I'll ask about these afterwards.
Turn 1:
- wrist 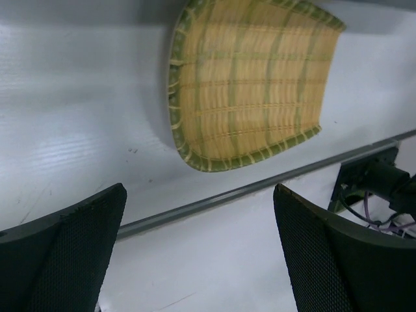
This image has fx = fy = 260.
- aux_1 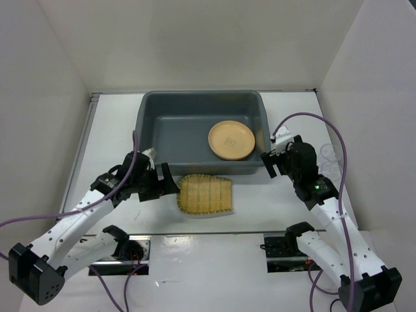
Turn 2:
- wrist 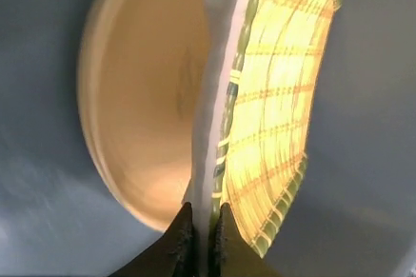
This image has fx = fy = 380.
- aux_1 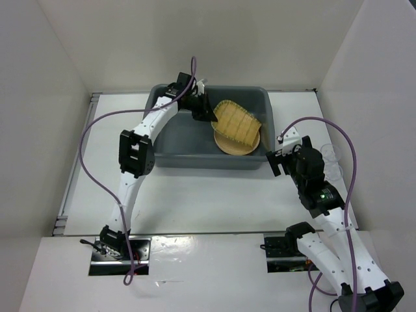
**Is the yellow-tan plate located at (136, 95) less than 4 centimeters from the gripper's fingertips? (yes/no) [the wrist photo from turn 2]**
No

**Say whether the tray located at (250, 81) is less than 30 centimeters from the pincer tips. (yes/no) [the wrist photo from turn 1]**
Yes

